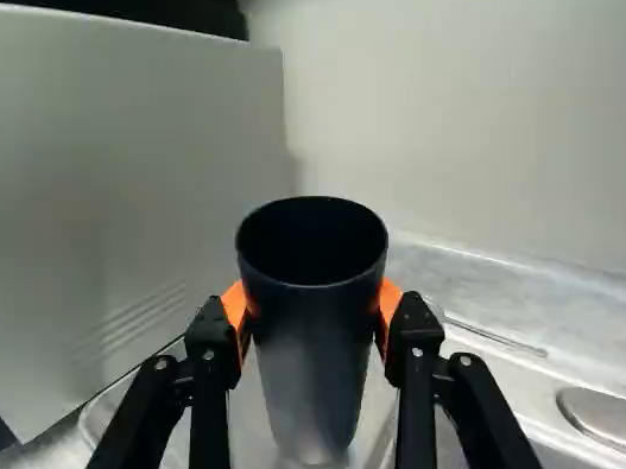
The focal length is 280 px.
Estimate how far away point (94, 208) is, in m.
0.218
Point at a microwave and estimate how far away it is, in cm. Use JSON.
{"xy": [96, 195], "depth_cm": 21.7}
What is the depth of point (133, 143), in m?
0.230
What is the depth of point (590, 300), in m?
0.292
